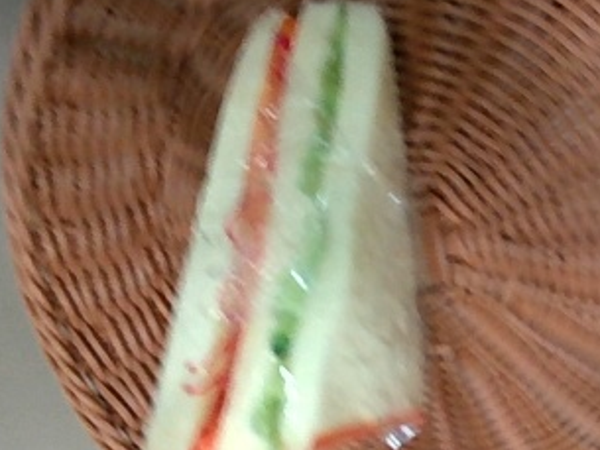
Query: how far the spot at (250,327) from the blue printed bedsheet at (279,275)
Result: I don't see the blue printed bedsheet anywhere in the frame.
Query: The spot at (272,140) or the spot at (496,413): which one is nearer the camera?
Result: the spot at (272,140)
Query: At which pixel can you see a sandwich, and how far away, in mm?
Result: (298,256), 205 mm
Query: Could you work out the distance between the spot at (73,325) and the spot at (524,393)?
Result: 177 mm
